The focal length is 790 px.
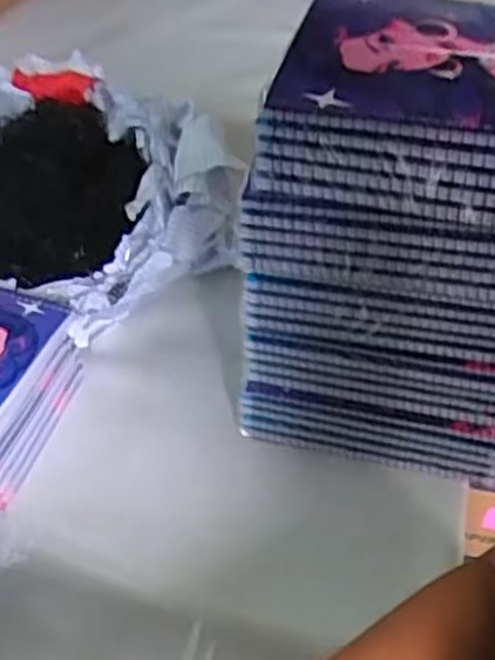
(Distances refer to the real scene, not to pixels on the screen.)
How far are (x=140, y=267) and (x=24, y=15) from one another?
1.898ft

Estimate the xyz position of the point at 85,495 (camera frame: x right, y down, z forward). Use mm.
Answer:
(-125, 128, 597)

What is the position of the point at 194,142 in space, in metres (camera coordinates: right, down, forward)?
(-0.049, -0.165, 0.734)

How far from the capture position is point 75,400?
649mm

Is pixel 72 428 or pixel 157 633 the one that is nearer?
pixel 157 633

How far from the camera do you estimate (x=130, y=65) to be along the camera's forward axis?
1132 mm

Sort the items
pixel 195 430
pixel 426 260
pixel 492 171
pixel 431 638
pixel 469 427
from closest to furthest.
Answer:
pixel 431 638, pixel 492 171, pixel 426 260, pixel 469 427, pixel 195 430

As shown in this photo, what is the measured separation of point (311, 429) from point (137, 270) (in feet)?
0.692

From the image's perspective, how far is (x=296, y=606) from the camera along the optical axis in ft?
1.778

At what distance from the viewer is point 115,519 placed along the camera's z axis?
58.9cm

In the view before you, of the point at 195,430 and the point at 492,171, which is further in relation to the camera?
the point at 195,430

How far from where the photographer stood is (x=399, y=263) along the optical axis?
0.493 metres

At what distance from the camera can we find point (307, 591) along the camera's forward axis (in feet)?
1.804

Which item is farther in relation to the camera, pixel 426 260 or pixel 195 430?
pixel 195 430

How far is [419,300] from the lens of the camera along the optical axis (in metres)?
0.513

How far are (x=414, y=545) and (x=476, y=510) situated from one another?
0.178ft

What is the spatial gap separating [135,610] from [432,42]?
15.79 inches

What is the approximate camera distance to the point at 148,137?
76.6cm

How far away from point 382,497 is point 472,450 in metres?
0.077

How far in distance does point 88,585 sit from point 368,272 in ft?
0.944

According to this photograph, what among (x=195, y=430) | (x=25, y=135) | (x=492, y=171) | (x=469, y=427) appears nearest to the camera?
(x=492, y=171)

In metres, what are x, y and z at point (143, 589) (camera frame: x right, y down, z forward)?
(-0.074, 0.184, 0.545)

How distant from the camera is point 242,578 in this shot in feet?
1.822
